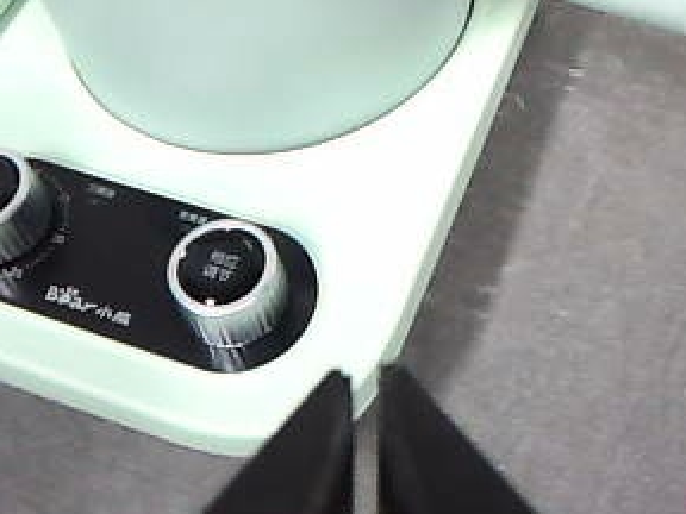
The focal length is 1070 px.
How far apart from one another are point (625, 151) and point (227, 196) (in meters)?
0.16

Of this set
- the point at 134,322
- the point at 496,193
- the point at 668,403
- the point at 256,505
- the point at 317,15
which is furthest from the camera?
the point at 496,193

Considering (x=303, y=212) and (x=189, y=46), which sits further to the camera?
(x=303, y=212)

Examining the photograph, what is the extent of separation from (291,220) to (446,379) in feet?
0.26

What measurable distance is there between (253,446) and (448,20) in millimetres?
153

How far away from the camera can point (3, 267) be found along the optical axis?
0.34 m

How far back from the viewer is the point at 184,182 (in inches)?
14.10

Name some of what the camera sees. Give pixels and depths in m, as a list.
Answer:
- small steamer (258,17): 0.302 m

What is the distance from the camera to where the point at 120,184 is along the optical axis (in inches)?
14.12

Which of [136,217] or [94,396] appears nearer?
[94,396]

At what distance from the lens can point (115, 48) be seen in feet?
1.08

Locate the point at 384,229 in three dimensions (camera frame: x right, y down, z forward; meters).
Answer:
(0.013, -0.009, 0.341)

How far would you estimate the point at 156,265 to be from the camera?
33.9 cm

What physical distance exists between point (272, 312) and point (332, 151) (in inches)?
2.59

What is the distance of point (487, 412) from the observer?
36.6 centimetres

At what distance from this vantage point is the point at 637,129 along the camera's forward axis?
41.6cm

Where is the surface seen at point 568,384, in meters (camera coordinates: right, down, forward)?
(0.076, 0.043, 0.368)

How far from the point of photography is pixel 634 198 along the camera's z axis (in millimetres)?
400
